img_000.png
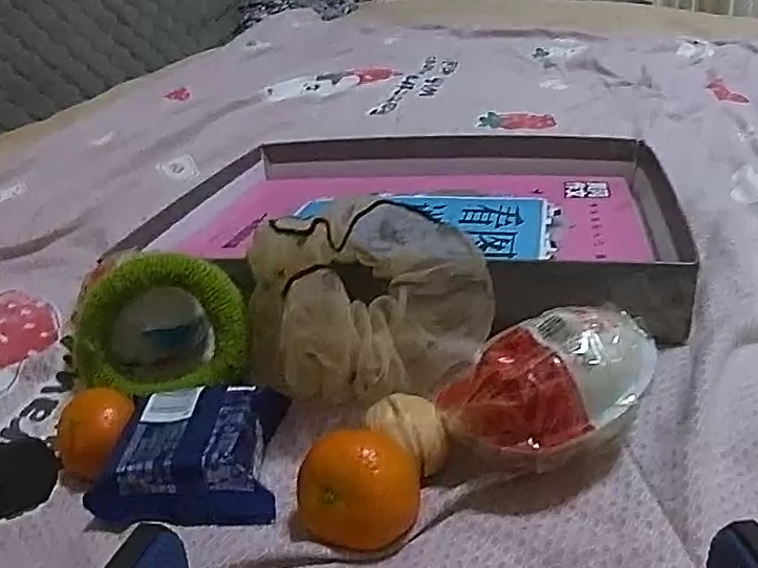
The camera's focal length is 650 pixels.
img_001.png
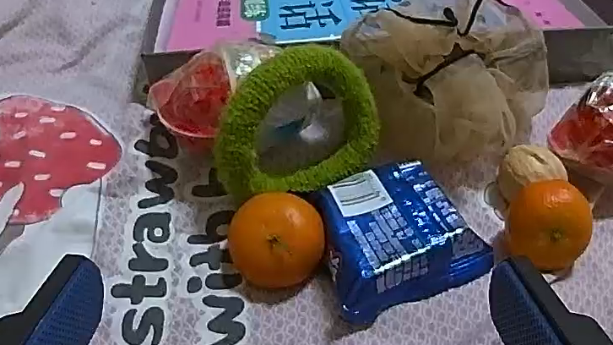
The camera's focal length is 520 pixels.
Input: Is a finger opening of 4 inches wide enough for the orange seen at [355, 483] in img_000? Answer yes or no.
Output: yes
